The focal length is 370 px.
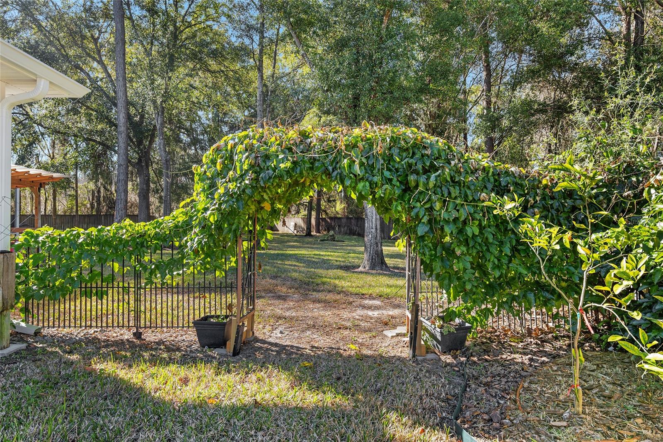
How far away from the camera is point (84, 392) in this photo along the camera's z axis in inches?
121

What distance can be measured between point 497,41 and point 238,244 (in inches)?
478

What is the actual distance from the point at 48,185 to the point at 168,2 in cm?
1437

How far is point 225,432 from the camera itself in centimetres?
253

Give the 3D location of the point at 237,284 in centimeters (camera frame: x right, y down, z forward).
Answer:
(-114, 77, 449)

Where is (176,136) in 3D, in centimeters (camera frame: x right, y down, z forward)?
(-825, -452, 1978)

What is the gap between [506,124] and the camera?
1184 cm

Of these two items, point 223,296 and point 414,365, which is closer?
point 414,365

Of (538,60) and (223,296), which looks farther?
(538,60)

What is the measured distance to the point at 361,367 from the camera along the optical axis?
387 centimetres

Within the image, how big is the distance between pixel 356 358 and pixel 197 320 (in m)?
1.97

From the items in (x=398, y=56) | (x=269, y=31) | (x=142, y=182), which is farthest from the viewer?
(x=142, y=182)

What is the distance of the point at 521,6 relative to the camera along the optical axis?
10.8 m

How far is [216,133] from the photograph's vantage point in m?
19.3

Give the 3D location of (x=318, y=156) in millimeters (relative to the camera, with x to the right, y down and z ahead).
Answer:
(-137, -661, 3781)

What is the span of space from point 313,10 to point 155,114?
8880 mm

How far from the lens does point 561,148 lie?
368 inches

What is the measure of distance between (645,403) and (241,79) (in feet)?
63.5

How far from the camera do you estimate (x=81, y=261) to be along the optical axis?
4.54m

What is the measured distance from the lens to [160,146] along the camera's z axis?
15.4 m

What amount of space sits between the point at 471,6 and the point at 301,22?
5.10 meters

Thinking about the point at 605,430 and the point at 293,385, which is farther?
the point at 293,385

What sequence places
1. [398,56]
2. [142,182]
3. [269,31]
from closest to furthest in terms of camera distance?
[398,56], [269,31], [142,182]
